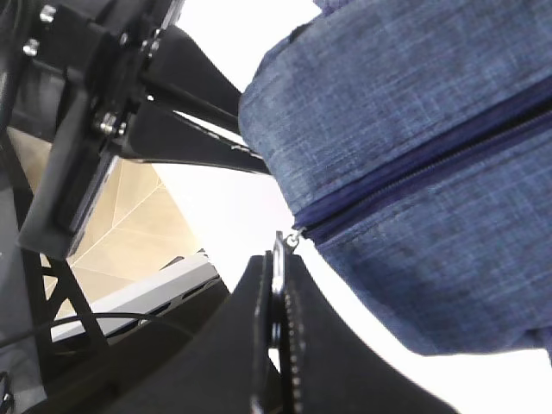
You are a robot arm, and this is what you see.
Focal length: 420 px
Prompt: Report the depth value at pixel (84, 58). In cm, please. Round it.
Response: 15 centimetres

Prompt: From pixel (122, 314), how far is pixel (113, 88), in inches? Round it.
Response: 25 inches

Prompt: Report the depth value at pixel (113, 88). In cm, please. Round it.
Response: 17 centimetres

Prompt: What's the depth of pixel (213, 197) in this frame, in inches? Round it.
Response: 15 inches

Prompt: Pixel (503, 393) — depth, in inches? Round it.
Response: 11 inches

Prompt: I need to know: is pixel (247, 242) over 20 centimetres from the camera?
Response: Yep

